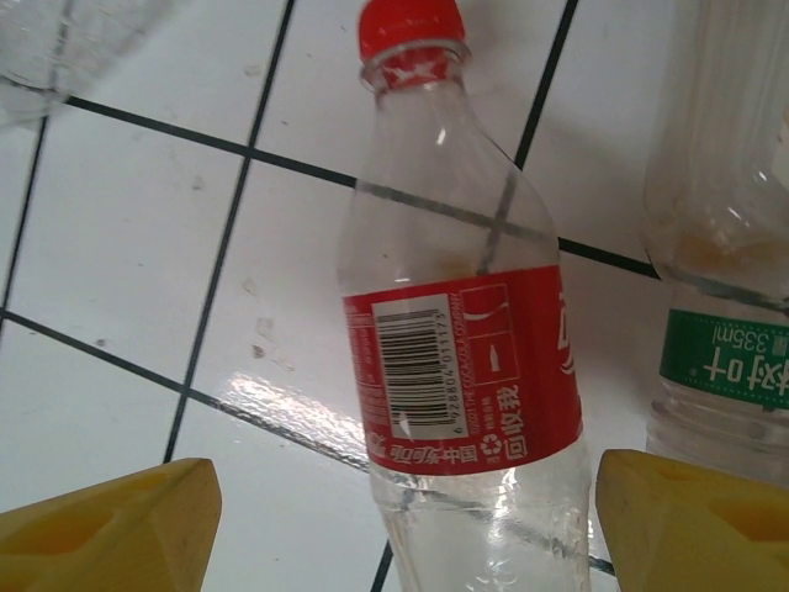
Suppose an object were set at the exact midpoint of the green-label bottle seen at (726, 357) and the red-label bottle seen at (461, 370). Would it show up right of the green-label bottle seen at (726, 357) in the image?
no

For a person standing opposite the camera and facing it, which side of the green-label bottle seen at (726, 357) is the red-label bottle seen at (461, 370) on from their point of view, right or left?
right

